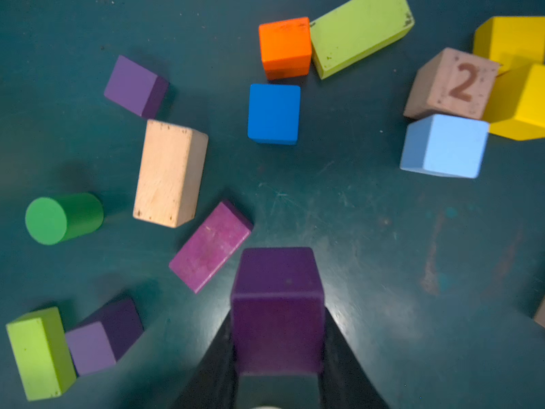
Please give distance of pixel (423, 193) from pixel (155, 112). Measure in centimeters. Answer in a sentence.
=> The distance separating pixel (423, 193) and pixel (155, 112) is roughly 19.9 centimetres.
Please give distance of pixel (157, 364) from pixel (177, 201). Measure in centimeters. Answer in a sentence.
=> The distance separating pixel (157, 364) and pixel (177, 201) is roughly 13.3 centimetres.
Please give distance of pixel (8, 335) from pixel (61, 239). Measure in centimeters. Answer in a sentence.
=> The distance separating pixel (8, 335) and pixel (61, 239) is roughly 9.7 centimetres.
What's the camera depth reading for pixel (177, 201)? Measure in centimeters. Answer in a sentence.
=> Seen from the camera, pixel (177, 201) lies at a depth of 14.4 centimetres.
